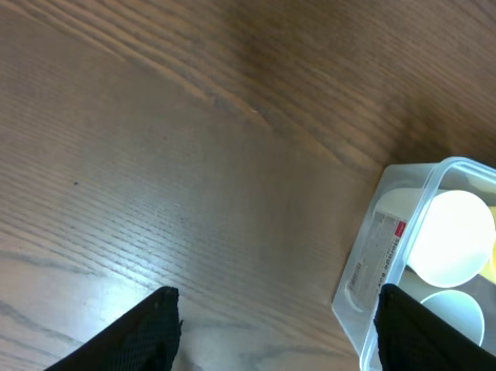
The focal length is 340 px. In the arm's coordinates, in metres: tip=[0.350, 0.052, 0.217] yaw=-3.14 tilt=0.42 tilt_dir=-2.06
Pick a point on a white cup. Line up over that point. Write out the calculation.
White cup: at (452, 250)
Where the gripper would land: (218, 197)
Offset right in the image ≈ 0.179 m
Offset up in the image ≈ -0.034 m
Image right, in the arm's axes = (cos(yaw), sin(yaw)) = (cos(-3.14), sin(-3.14)) = (-1.000, -0.002)
Image up, in the arm's axes = (-sin(yaw), cos(yaw)) = (0.002, -1.000)
Move = offset right × image right + offset up × image up = 0.179 × (-1.000, -0.002) + (-0.034) × (0.002, -1.000) = (-0.179, 0.034) m
New position = tip + move = (0.350, 0.052) + (-0.179, 0.034) = (0.171, 0.086) m
Length of the move = √((-0.179)² + 0.034²) = 0.182 m
Lined up before the move (within 0.02 m)? 0.182 ≥ 0.02, so no
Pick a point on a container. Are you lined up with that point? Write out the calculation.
Container: at (386, 235)
Where the gripper would land: (218, 197)
Offset right in the image ≈ 0.135 m
Offset up in the image ≈ -0.026 m
Image right, in the arm's axes = (cos(yaw), sin(yaw)) = (cos(-3.14), sin(-3.14)) = (-1.000, -0.002)
Image up, in the arm's axes = (-sin(yaw), cos(yaw)) = (0.002, -1.000)
Move = offset right × image right + offset up × image up = 0.135 × (-1.000, -0.002) + (-0.026) × (0.002, -1.000) = (-0.135, 0.026) m
New position = tip + move = (0.350, 0.052) + (-0.135, 0.026) = (0.215, 0.078) m
Length of the move = √((-0.135)² + 0.026²) = 0.137 m
Lined up (within 0.02 m)? 0.137 ≥ 0.02, so no
